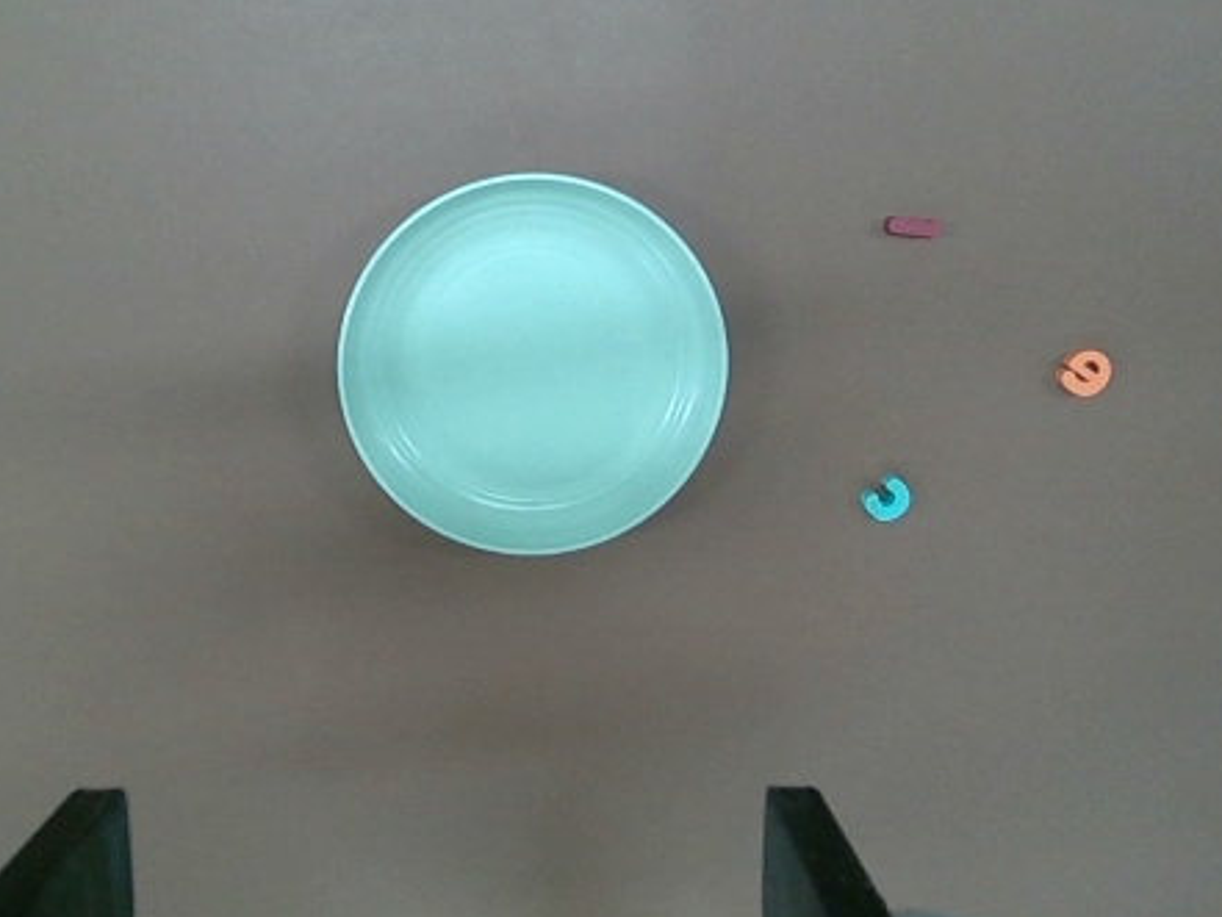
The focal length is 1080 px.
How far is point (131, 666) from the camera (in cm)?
60.4
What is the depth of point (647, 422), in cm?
57.4
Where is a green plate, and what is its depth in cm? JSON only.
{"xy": [530, 344], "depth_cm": 56.6}
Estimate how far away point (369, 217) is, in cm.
54.8
